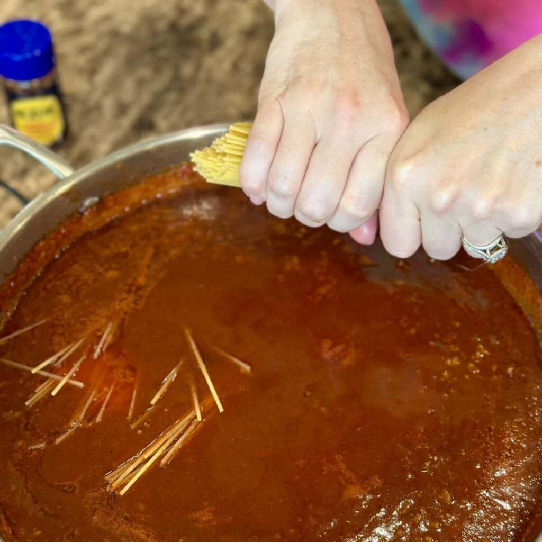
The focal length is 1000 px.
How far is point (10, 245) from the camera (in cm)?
53.7
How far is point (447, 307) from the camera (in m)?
0.553
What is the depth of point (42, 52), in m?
0.668
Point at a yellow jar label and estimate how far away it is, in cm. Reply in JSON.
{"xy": [39, 118], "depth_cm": 71.5}
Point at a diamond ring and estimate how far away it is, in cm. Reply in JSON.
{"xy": [487, 249], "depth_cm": 48.6}
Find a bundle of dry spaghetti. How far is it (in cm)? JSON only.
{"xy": [223, 156], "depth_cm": 52.2}
